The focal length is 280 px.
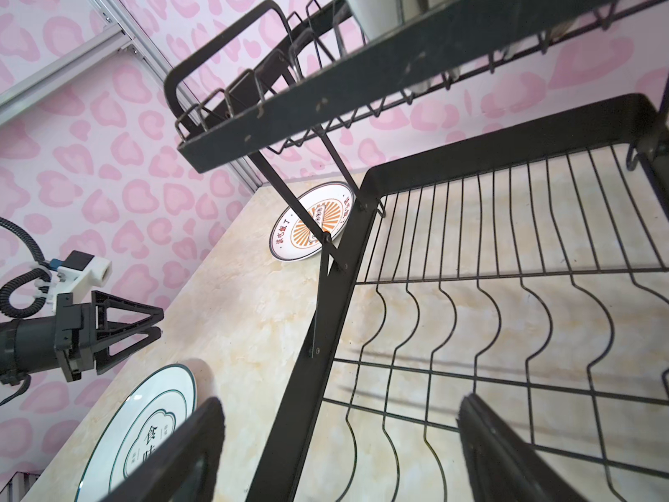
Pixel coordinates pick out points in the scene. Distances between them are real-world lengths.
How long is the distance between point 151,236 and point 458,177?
26.02 inches

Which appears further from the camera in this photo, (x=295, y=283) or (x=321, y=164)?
(x=321, y=164)

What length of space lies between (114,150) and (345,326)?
61.5 cm

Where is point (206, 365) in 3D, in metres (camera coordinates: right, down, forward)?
(-0.197, 0.166, 0.434)

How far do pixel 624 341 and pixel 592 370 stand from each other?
0.101 feet

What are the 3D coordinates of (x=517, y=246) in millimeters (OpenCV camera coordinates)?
(186, -5, 282)

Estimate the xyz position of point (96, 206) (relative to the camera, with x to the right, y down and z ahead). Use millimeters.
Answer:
(-490, -85, 584)

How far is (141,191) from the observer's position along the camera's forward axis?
63.9cm

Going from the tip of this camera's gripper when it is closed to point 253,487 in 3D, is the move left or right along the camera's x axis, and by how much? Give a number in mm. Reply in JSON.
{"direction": "left", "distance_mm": 60}

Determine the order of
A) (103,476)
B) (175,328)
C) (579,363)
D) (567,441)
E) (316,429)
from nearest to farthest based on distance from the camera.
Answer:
(567,441), (579,363), (316,429), (103,476), (175,328)

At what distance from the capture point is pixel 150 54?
23.84 inches

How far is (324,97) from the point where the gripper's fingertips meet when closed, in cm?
11.2

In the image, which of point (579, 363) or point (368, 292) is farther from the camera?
point (368, 292)

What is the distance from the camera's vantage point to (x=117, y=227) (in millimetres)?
612

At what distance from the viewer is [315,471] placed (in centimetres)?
26.0

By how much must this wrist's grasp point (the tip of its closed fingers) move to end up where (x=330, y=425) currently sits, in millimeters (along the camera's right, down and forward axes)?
(-4, 111, 184)

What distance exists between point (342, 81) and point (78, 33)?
29.07 inches

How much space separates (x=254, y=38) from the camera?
491 mm

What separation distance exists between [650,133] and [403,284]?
0.247m

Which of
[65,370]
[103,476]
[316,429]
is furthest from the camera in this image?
[103,476]

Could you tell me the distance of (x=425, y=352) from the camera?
0.881 ft

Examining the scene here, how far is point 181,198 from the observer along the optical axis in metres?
0.702

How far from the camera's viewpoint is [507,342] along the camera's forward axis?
23.7 cm

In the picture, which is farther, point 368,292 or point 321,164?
point 321,164

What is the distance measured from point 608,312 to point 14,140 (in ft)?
2.799

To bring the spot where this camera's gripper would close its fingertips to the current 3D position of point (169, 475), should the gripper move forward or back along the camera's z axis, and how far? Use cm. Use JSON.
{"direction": "back", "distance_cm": 2.4}

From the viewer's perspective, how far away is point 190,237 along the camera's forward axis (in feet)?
2.368
